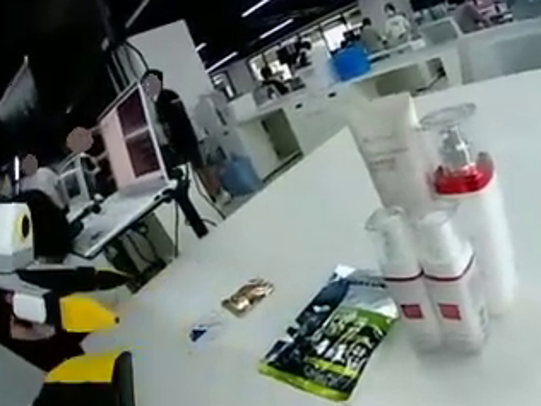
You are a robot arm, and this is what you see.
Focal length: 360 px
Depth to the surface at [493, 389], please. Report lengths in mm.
From the lens, the surface at [493, 389] is about 180 mm away.
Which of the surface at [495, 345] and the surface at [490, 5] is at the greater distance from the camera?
For the surface at [495, 345] versus the surface at [490, 5], the deeper object is the surface at [490, 5].
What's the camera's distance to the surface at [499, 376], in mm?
Relative to the camera, the surface at [499, 376] sits at a depth of 187 mm.
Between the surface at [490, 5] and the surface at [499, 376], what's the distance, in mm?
Measured point to point, the surface at [490, 5] and the surface at [499, 376] are 4721 mm apart.
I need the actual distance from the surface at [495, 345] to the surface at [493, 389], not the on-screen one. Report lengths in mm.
The distance from the surface at [495, 345] to the surface at [493, 389] is 40 mm.
